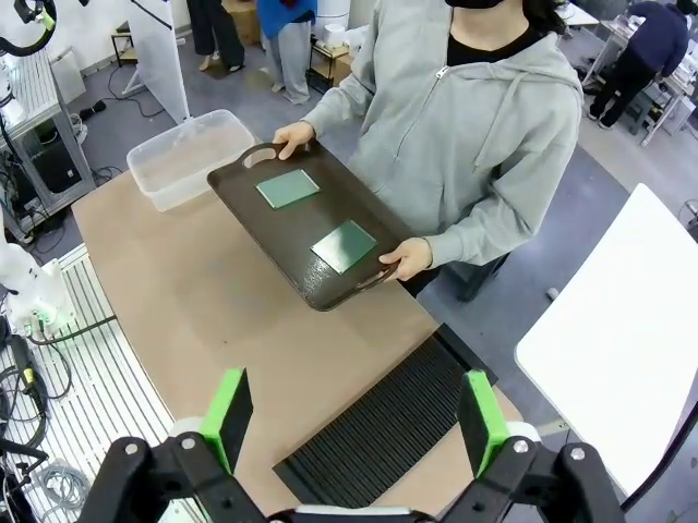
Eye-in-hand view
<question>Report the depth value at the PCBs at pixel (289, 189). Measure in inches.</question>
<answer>approximately 31.6 inches</answer>
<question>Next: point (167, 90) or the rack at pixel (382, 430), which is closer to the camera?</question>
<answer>the rack at pixel (382, 430)</answer>
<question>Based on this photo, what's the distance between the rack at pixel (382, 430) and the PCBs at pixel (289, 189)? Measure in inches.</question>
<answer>approximately 21.0 inches</answer>
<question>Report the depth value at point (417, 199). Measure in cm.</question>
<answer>approximately 80.2 centimetres</answer>
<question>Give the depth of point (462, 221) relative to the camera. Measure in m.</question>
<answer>approximately 0.772 metres</answer>
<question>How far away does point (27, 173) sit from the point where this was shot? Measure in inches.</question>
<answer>approximately 56.5 inches</answer>
